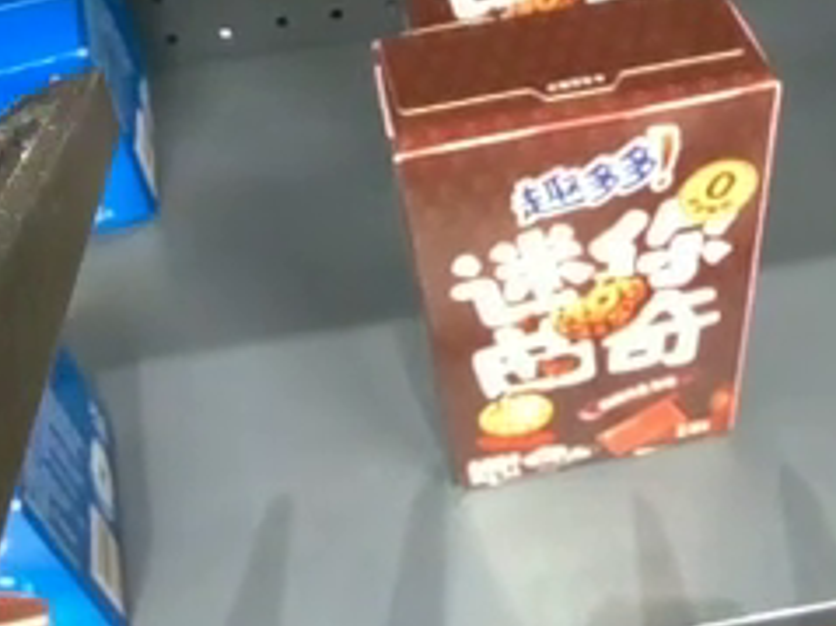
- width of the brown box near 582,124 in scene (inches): 4
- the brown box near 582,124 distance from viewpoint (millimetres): 280
